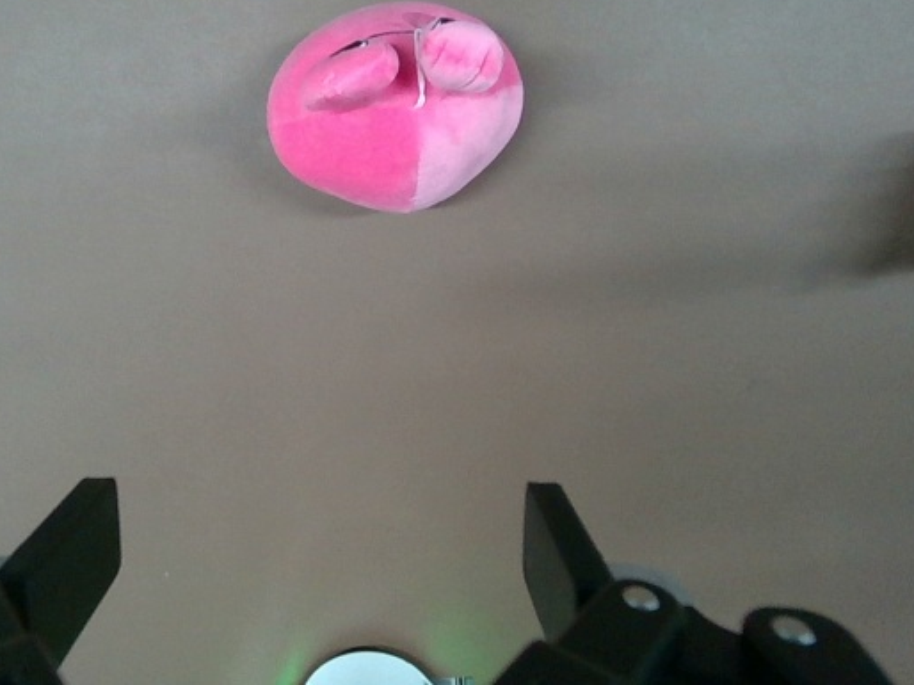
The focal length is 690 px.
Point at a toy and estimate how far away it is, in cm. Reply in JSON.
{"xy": [395, 104], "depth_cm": 42.9}
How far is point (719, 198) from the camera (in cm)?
57.4
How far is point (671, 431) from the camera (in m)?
0.62
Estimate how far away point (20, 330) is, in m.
0.62
